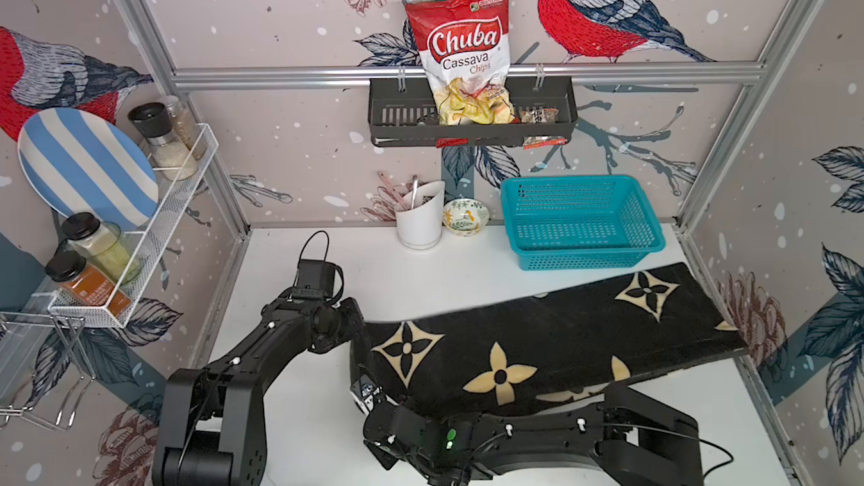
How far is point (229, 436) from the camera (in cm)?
46.2
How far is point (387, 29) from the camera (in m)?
0.917
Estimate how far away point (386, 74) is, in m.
0.937
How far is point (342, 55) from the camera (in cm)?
95.1
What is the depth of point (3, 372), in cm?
56.8
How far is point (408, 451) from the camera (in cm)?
62.9
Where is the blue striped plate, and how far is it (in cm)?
(75, 161), 71.5 cm
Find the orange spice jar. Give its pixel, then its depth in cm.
(80, 281), 61.3 cm
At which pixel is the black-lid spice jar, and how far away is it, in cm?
(152, 120), 79.6 cm
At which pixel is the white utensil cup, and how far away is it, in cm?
(420, 216), 109.4 cm
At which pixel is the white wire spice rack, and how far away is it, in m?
(97, 277), 0.638 m
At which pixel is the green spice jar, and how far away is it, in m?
(102, 245), 0.657 m
